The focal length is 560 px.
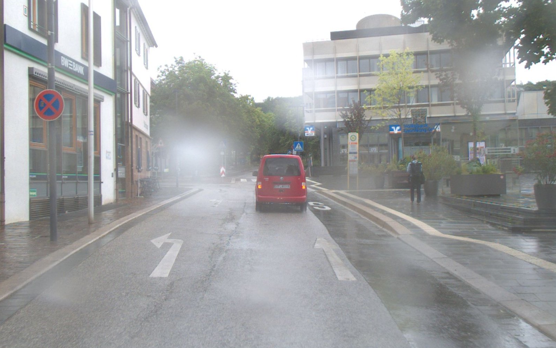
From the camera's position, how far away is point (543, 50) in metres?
9.47

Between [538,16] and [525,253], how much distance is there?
3.70m

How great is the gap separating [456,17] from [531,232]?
17.8ft

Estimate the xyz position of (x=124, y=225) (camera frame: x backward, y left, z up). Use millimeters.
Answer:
(-14025, 3862, -1236)

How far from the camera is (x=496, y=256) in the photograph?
366 inches

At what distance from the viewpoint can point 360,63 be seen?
207 feet

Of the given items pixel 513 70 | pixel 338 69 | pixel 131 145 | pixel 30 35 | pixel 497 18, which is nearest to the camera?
pixel 497 18

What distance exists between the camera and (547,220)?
42.2ft

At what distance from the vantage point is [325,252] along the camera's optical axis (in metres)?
10.0

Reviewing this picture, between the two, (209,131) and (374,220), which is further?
(209,131)

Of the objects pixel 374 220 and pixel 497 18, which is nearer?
pixel 497 18

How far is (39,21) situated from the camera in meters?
16.9

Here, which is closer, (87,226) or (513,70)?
(87,226)

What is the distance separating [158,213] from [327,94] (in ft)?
159

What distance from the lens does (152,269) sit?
8197 millimetres

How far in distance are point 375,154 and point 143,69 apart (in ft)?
107

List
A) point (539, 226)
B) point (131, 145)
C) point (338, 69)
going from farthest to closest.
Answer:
1. point (338, 69)
2. point (131, 145)
3. point (539, 226)

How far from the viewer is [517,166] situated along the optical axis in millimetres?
13559

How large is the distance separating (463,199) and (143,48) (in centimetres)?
1959

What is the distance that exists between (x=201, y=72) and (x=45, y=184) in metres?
46.8

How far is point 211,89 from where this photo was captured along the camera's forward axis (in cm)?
5995

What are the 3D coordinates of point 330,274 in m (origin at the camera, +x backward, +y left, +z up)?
(-7.93, -0.74, -1.34)

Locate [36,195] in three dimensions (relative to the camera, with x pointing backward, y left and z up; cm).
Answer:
(-1536, 668, -56)
